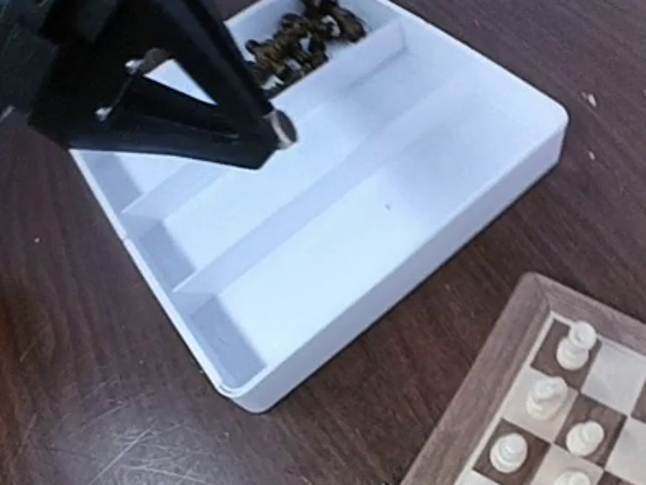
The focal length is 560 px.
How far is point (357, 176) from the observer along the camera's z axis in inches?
14.83

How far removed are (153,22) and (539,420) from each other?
0.801 feet

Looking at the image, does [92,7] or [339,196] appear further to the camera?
[339,196]

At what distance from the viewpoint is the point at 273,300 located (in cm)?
34.5

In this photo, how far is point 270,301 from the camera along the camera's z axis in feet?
1.133

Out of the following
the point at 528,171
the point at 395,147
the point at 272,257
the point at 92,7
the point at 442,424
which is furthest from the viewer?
the point at 395,147

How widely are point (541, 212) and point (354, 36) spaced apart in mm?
218

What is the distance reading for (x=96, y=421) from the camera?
330 millimetres

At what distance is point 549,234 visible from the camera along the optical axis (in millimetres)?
331

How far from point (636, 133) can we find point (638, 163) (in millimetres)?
28

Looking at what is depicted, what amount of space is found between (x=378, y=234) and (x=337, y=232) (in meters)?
0.027

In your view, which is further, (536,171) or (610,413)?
(536,171)

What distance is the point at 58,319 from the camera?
0.375m

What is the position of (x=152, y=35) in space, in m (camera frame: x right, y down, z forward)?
(-0.054, -0.065, 0.162)

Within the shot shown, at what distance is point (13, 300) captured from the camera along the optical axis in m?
0.394

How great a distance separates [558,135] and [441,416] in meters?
0.188

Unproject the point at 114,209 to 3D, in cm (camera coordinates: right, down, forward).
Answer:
(-14.3, -2.2, 36.5)

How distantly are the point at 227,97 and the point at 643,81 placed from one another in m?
0.351

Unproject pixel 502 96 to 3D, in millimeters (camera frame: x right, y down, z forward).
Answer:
(123, -101, 363)

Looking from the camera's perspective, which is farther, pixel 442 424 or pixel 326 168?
pixel 326 168

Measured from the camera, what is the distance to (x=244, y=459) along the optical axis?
0.301 metres

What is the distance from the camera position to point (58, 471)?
316 mm

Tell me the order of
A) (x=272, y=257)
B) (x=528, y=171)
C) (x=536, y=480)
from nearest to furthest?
1. (x=536, y=480)
2. (x=528, y=171)
3. (x=272, y=257)
